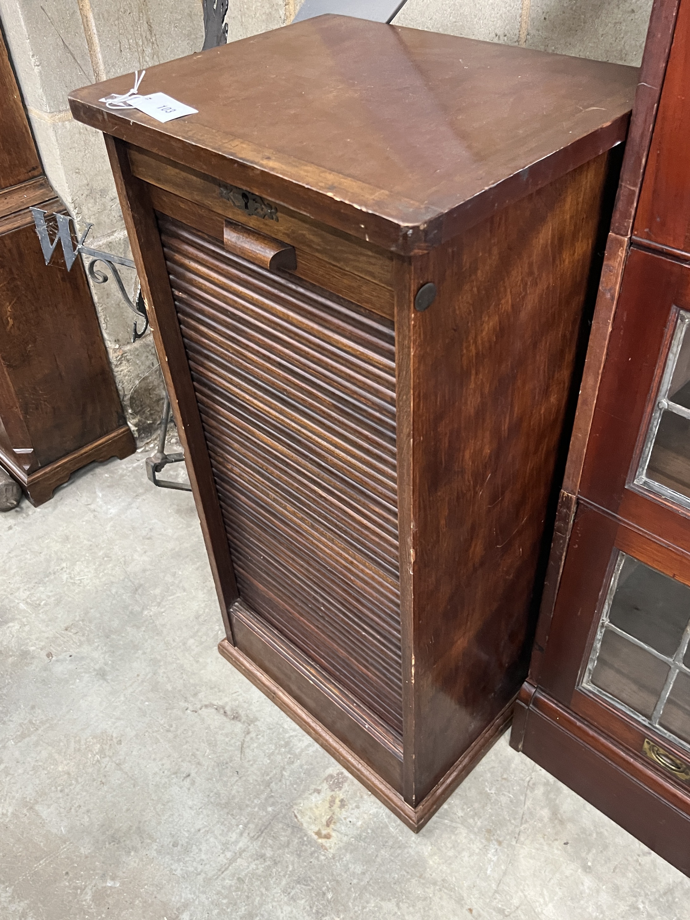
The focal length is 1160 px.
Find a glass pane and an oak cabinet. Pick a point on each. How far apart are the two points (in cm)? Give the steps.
Glass pane: at (629, 674), depth ≈ 141.0 cm
Oak cabinet: at (373, 359), depth ≈ 112.9 cm
Difference in the image plane ≈ 47.7 cm
Depth difference = 141.0 − 112.9 = 28.1 cm
Distance = √(difference in the image plane² + depth difference²) = √(47.7² + 28.1²) = 55.4 cm
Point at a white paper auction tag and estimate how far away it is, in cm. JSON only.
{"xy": [161, 107], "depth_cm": 114.4}
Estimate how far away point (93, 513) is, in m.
2.095
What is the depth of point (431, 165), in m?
1.015
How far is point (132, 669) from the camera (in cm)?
178.8
